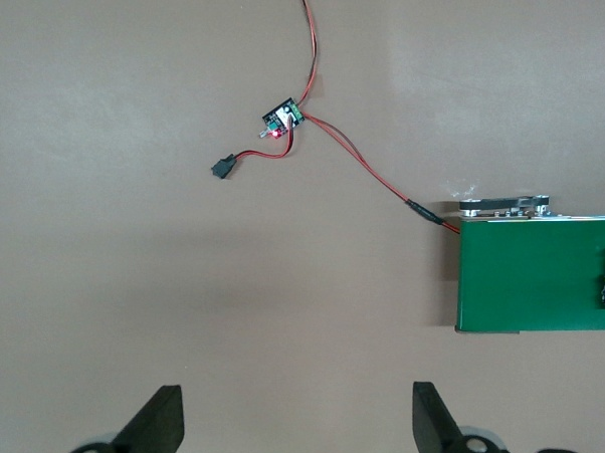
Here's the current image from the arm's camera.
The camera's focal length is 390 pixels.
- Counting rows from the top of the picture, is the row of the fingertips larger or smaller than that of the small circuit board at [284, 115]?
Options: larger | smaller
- larger
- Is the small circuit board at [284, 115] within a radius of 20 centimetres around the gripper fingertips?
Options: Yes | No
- No
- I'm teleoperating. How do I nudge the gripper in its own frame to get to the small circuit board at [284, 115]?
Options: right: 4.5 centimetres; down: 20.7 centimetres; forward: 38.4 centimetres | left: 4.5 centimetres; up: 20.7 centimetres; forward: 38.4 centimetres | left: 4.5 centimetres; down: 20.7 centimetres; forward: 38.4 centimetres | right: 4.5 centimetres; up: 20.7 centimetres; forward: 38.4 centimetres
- left: 4.5 centimetres; up: 20.7 centimetres; forward: 38.4 centimetres
